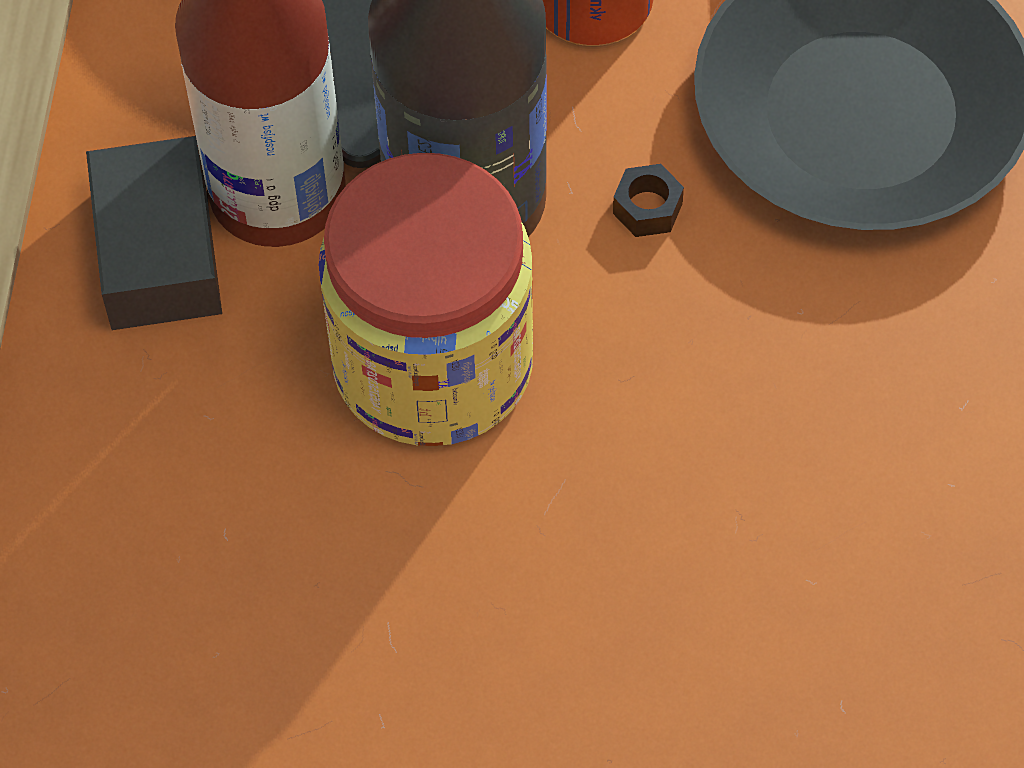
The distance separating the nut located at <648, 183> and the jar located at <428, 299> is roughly 16.9 cm.
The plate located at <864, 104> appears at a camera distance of 120.5 cm.
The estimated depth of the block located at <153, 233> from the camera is 114.6 cm.
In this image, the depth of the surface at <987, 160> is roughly 117.6 cm.
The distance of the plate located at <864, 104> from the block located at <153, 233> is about 30.6 cm.
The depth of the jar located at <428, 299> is 105.0 cm.
